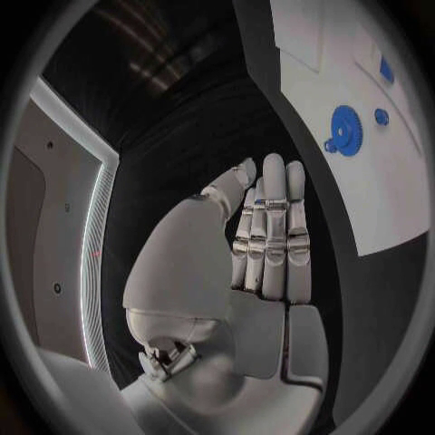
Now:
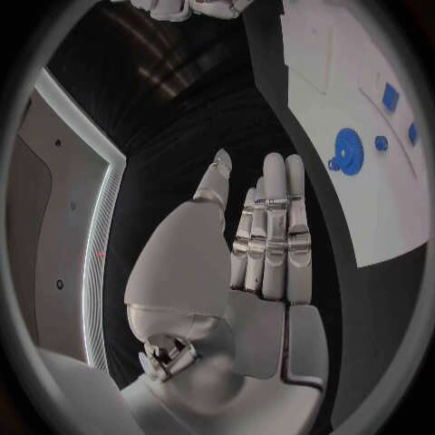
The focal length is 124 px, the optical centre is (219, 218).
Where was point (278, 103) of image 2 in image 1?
[271, 89]
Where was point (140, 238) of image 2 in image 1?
[134, 236]
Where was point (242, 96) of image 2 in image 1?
[235, 86]
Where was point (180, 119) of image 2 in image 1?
[173, 112]
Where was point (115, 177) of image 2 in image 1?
[108, 175]
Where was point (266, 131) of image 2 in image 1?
[260, 121]
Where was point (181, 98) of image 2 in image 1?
[173, 91]
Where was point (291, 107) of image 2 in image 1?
[283, 90]
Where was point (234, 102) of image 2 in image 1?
[227, 93]
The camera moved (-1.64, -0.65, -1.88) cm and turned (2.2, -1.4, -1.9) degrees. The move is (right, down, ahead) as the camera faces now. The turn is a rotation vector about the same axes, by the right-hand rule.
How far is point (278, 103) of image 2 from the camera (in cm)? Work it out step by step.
In image 1: (271, 89)
Lens distortion: too large to triangulate
Depth by eye ≈ 34.2 cm
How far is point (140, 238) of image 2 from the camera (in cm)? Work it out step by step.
In image 1: (134, 236)
Lens distortion: too large to triangulate
Depth by eye ≈ 96.0 cm
